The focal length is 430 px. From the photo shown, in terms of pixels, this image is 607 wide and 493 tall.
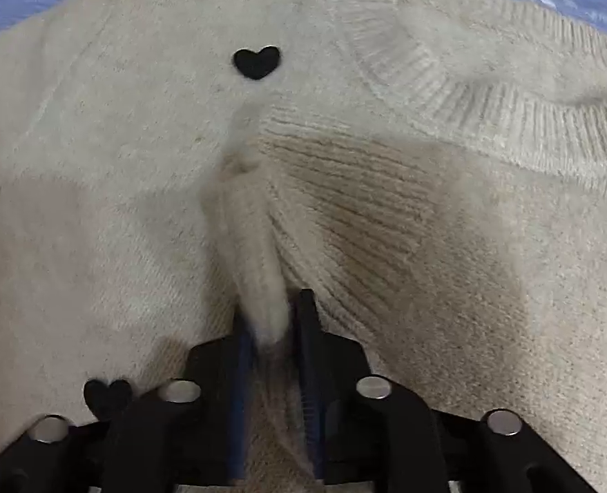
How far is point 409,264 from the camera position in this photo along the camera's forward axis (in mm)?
127

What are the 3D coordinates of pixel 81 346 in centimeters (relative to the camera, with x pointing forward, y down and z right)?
(13.0, 3.6, -7.5)

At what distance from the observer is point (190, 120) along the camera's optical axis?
15.7cm

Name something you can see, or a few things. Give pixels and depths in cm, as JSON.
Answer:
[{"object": "ribbed collar", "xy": [507, 98], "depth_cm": 14.3}]

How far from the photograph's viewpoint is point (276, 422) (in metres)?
0.12

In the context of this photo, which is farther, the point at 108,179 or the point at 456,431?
the point at 108,179

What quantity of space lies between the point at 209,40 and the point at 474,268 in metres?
0.14

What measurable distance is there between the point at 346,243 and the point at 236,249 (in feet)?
0.11

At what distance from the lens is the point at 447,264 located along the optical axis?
0.411ft

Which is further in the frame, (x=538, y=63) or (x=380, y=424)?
(x=538, y=63)

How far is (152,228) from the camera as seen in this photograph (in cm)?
14.3

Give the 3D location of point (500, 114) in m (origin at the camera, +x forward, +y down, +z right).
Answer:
(0.141, -0.047, 0.074)

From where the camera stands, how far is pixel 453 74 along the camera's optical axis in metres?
0.15

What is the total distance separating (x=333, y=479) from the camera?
2.88 inches

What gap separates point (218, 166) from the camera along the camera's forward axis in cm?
14.8

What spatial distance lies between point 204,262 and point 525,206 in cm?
10.9
